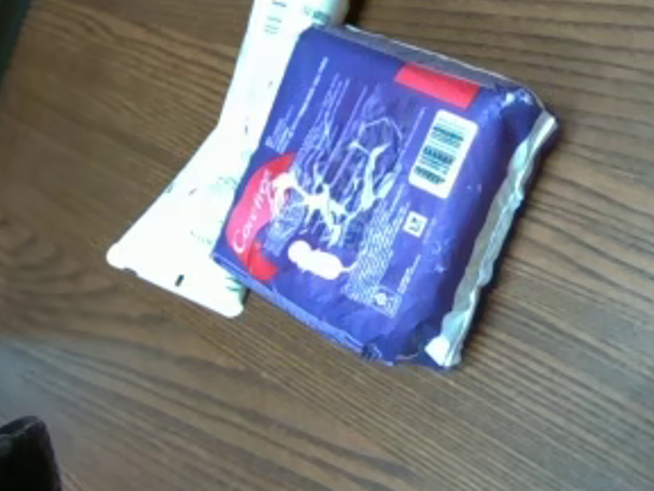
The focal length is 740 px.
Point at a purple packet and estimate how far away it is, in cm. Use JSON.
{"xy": [393, 167], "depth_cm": 31.0}
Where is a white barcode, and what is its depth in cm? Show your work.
Pixel: (448, 137)
Edge pixels: (427, 189), (458, 116)
Span in pixels = √((458 − 427)² + (189 − 116)²) = 79 px
Real span ≈ 3.2 cm
Distance from the camera = focal length × real span ÷ span in pixels = 740 × 3.2 ÷ 79 = 30.0 cm
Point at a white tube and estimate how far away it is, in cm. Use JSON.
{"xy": [160, 251], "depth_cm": 39.5}
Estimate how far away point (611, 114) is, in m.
0.329
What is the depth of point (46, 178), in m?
0.519
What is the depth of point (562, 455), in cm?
31.7
